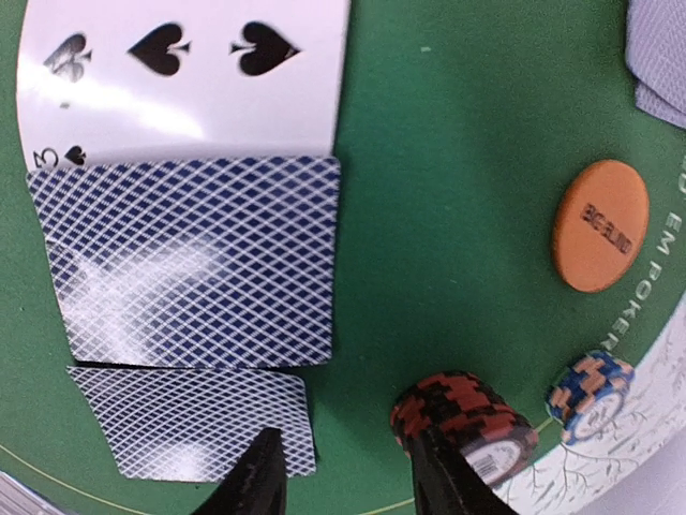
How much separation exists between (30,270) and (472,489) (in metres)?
0.133

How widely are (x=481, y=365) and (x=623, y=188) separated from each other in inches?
3.26

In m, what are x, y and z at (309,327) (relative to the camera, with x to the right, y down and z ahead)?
(-0.010, 0.020, 0.102)

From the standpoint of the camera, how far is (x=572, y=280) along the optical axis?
112 millimetres

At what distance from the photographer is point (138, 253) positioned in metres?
0.085

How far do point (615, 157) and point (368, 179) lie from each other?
89 mm

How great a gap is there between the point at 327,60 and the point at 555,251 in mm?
91

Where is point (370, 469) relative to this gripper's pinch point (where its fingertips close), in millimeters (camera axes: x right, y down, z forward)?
(10, 41, 47)

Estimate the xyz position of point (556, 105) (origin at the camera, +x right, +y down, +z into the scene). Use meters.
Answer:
(0.063, -0.044, 0.090)

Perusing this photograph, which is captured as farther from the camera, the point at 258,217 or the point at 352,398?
the point at 352,398

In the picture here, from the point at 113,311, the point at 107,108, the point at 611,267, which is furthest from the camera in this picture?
the point at 611,267

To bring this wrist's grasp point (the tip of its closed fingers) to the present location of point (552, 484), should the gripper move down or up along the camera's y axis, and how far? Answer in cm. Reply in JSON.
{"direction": "down", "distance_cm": 10.9}

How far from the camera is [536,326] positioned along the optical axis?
0.121 m

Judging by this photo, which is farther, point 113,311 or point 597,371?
point 597,371

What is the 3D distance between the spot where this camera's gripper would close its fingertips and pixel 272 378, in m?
0.031

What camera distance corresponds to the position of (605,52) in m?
0.084

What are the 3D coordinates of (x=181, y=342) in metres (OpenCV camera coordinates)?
(-0.047, 0.025, 0.096)

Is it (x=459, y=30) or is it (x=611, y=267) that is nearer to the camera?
(x=459, y=30)

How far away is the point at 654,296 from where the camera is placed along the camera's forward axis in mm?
132

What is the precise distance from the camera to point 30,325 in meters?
0.091

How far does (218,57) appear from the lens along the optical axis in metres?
0.070

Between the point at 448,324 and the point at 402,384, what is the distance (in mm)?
27

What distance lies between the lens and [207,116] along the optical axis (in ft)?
0.248

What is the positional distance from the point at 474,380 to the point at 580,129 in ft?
0.299

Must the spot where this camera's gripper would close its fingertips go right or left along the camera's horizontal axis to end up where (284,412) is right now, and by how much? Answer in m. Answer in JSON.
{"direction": "left", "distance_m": 0.022}

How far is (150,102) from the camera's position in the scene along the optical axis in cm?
7.2

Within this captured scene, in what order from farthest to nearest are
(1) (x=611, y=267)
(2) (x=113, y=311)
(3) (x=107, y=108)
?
(1) (x=611, y=267) > (2) (x=113, y=311) > (3) (x=107, y=108)
